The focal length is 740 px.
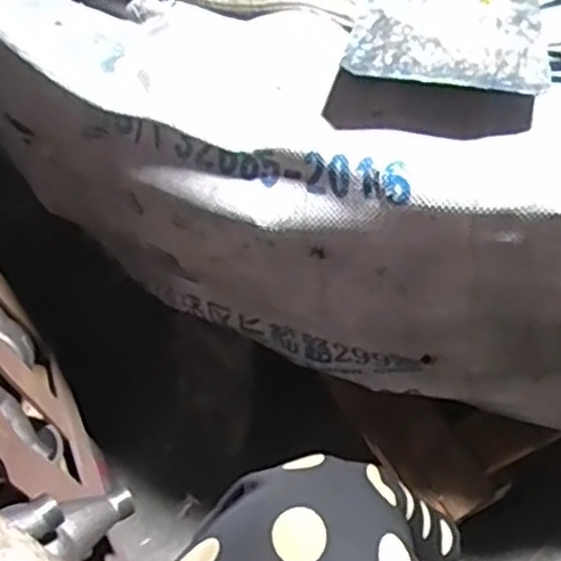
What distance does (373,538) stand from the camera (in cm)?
34.5

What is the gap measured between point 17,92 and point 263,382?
1.139ft

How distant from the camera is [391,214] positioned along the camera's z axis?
1.409 ft

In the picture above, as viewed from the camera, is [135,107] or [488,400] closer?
[135,107]

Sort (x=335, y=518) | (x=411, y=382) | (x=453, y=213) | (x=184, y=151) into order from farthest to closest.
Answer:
1. (x=411, y=382)
2. (x=184, y=151)
3. (x=453, y=213)
4. (x=335, y=518)

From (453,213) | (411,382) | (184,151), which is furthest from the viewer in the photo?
(411,382)

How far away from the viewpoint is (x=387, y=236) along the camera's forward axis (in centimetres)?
44.6

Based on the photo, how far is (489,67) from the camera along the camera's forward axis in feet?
1.332

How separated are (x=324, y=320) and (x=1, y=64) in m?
0.308

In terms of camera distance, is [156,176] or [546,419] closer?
[156,176]

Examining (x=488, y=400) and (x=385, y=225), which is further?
(x=488, y=400)

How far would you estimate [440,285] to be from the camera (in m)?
0.480

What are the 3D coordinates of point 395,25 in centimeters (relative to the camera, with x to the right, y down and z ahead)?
(7.3, -16.1, 45.5)

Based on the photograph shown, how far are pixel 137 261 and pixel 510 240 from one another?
339mm

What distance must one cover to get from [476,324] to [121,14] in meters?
0.355

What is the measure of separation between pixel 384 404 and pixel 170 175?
1.124 feet

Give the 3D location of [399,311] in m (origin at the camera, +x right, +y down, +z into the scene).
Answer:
(0.085, 0.022, 0.518)

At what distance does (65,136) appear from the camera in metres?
0.539

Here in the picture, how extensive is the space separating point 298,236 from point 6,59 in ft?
0.861

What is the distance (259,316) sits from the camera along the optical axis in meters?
0.608

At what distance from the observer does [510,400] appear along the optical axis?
612 mm

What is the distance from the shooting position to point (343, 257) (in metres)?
0.480

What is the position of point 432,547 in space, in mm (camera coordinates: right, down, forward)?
(113, 197, 544)
